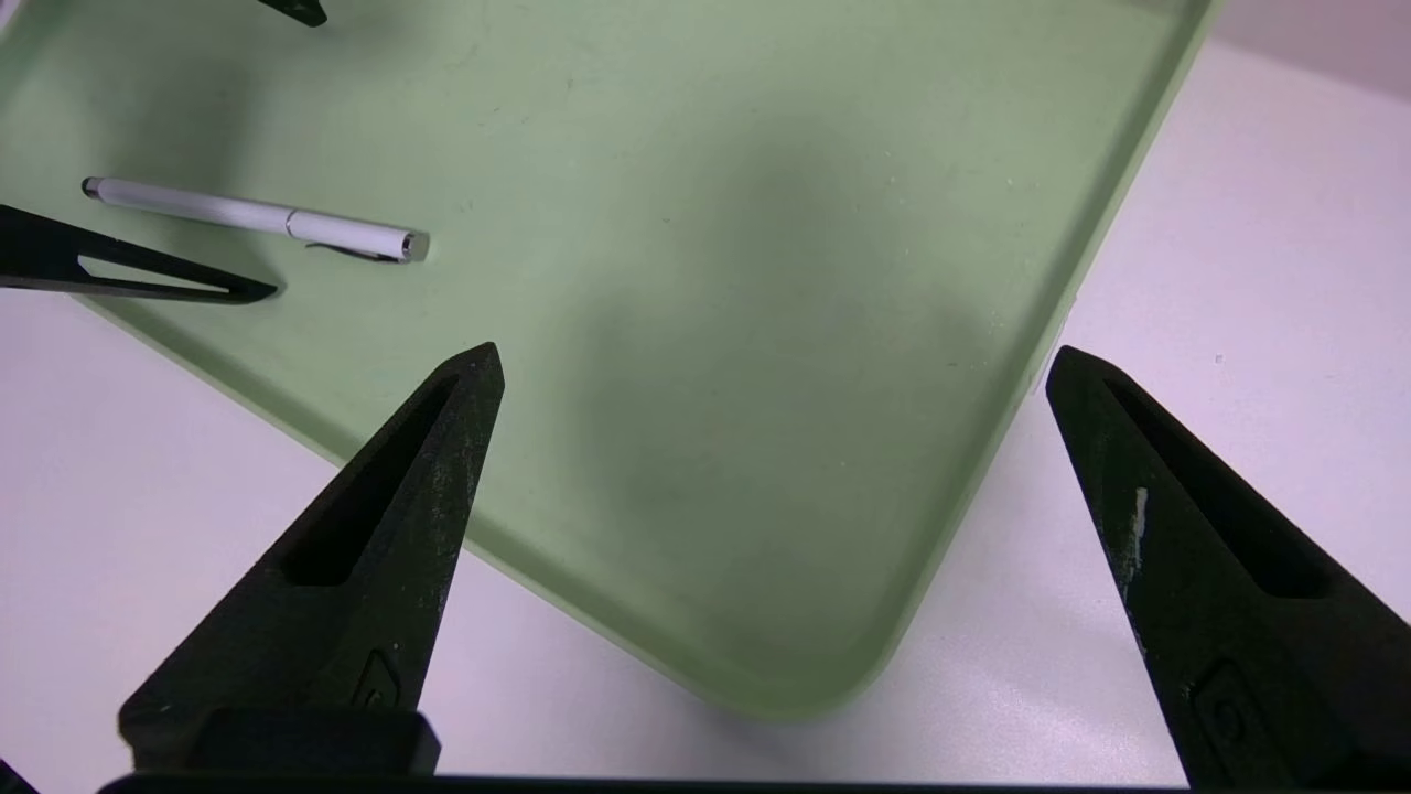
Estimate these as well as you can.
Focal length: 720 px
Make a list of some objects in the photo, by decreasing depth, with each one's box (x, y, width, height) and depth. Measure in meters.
white pen: [82, 178, 348, 84]; 0.226 m
green tray: [0, 0, 1214, 718]; 0.207 m

